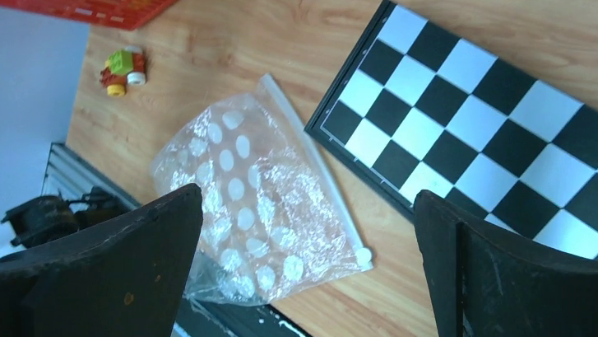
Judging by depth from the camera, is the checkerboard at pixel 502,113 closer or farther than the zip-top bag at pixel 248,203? Closer.
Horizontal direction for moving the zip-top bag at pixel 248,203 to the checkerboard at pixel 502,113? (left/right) Right.
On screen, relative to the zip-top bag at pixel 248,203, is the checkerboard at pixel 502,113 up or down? Up.
